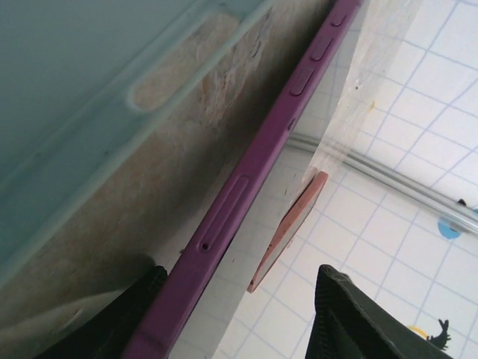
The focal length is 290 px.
**Question:** Is the purple phone case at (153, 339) rightward of where the gripper currently is? True or false?
**Answer:** false

